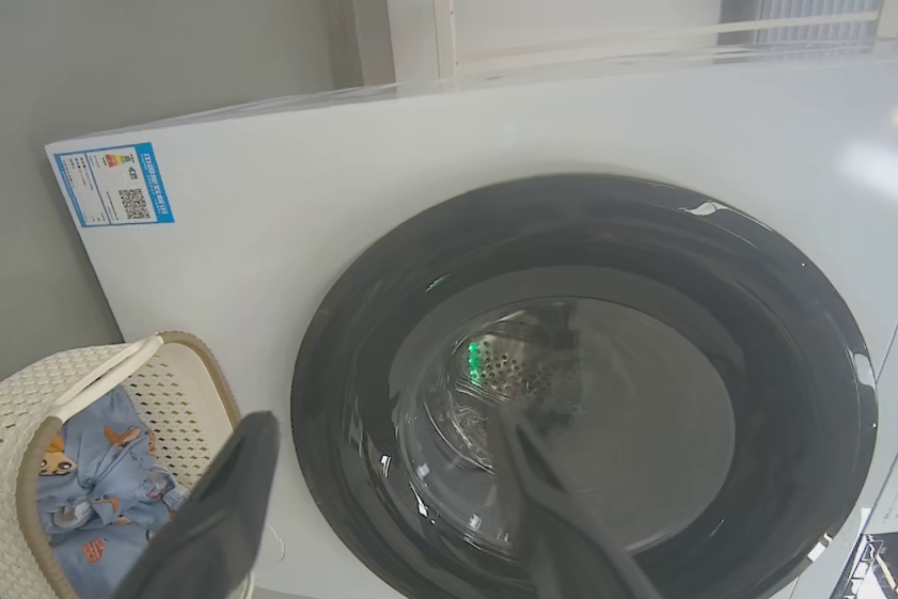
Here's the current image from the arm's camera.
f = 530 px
- Of left or right, which half of the picture lacks the blue label sticker at pixel 110,177?
- right
- Measuring x from the photo's centre, increasing to the right, is the blue label sticker at pixel 110,177's horizontal error positive or negative?
- negative
